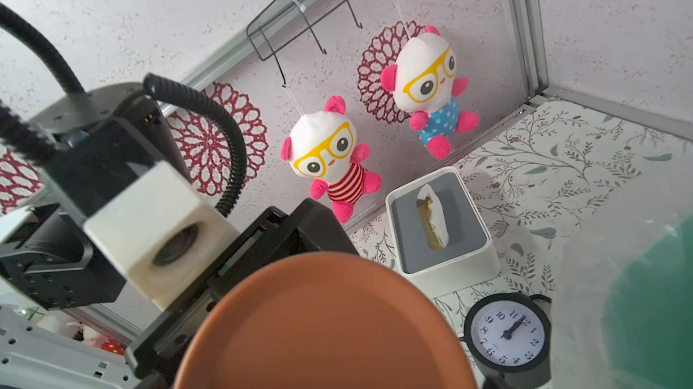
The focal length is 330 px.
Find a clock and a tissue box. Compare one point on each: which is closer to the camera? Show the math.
Clock: at (507, 325), depth ≈ 36.3 cm
Tissue box: at (445, 271), depth ≈ 43.1 cm
Compare the depths: 36.3 < 43.1
Closer: clock
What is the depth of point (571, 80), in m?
0.599
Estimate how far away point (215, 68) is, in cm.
52.0
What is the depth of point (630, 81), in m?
0.499
